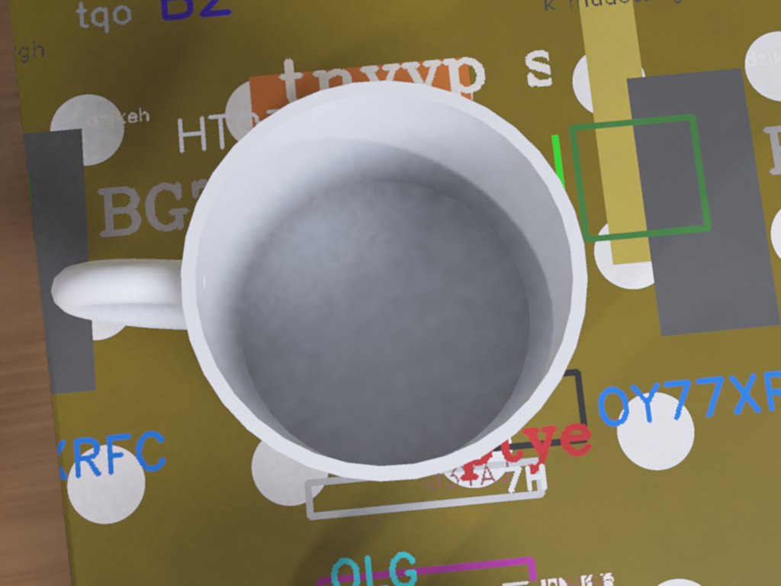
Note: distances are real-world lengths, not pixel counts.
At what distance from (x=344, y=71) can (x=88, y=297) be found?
0.114 m

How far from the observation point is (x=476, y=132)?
25.3cm

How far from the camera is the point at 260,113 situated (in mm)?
325

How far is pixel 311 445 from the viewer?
305 millimetres

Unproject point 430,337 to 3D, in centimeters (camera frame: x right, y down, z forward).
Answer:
(1.1, 1.2, 31.0)

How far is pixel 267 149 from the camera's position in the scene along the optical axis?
252 millimetres

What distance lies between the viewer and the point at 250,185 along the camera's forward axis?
262mm

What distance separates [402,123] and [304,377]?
0.081 metres

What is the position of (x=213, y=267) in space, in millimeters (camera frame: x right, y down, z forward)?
(-41, -6, 259)

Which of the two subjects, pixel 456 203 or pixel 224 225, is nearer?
pixel 224 225

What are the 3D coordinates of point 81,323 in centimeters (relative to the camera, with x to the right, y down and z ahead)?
(-8.7, 0.9, 31.5)

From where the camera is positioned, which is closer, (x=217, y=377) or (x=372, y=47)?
(x=217, y=377)

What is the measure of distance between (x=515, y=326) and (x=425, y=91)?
0.089 meters

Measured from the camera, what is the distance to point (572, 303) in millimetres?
237

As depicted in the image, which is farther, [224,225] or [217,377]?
[224,225]

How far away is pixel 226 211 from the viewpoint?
25.6 centimetres

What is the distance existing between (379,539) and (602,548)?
0.061 meters

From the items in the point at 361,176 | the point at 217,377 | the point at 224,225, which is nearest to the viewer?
the point at 217,377

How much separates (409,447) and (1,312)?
121mm

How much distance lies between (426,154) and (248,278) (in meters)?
0.064

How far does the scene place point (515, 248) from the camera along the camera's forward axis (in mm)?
305

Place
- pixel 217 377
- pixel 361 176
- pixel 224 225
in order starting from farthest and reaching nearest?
pixel 361 176
pixel 224 225
pixel 217 377

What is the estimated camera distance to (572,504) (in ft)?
1.007
